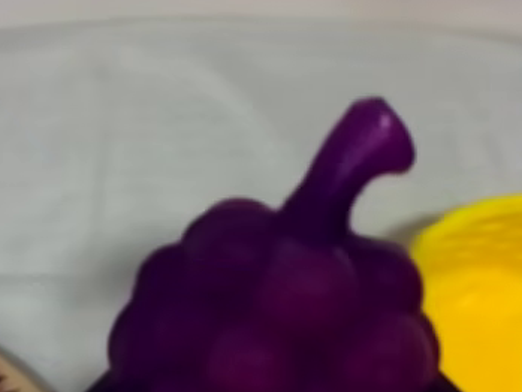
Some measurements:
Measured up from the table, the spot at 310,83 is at 0 mm.
